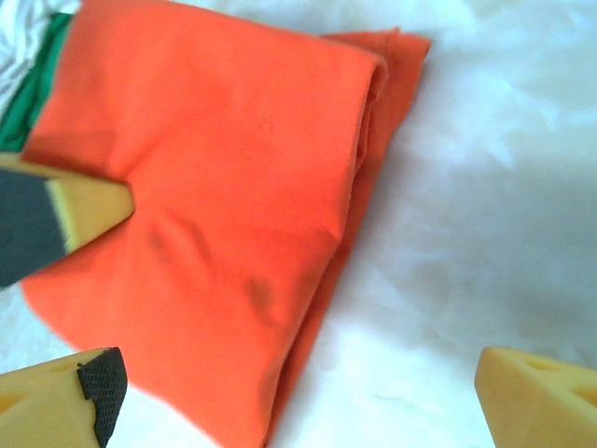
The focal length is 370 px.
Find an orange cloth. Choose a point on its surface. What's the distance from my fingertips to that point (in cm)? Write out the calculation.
Where the fingertips would meet: at (301, 366), depth: about 9.3 cm
Orange cloth: at (247, 131), depth: about 17.0 cm
Forward = object depth - fingertip depth = 17.0 - 9.3 = 7.7 cm
Right of the fingertips: about -2.4 cm
Down from the fingertips: about -8.0 cm
Distance = sqrt(forward^2 + right^2 + down^2) = sqrt(7.7^2 + (-2.4)^2 + (-8.0)^2) = 11.4 cm
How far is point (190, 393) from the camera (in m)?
0.171
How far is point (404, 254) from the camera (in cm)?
17.4
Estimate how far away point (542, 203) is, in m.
0.149
